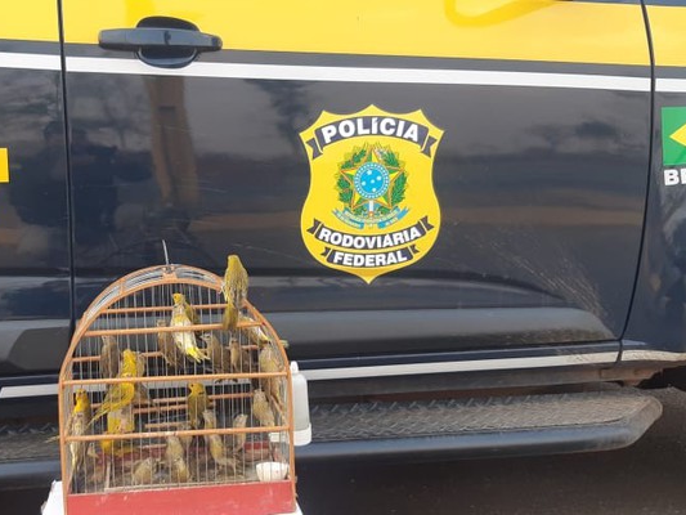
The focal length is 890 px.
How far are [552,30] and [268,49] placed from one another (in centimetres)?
87

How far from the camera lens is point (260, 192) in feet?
8.35

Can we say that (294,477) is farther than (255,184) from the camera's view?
No

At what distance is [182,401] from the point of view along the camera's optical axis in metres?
2.36

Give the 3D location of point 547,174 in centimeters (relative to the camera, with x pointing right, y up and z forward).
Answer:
(62, 25, 271)

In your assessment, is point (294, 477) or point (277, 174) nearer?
point (294, 477)

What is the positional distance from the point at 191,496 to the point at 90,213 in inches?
34.2

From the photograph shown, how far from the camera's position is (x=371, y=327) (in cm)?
267

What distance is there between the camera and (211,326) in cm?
208

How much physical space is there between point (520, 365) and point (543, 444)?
0.27 meters

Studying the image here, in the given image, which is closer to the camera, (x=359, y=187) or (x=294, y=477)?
(x=294, y=477)

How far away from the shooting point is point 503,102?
2644mm

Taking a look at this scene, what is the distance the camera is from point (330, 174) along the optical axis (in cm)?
256

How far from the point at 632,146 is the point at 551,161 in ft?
0.87

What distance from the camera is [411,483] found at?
11.5 feet

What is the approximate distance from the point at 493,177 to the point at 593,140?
336mm

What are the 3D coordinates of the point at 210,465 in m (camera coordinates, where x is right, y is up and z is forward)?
(-0.32, -0.51, 2.16)

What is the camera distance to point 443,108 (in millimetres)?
2614

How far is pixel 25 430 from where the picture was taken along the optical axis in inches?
102

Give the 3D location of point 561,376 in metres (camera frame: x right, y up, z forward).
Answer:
(0.72, -0.39, 2.92)

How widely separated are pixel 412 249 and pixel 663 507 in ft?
4.97
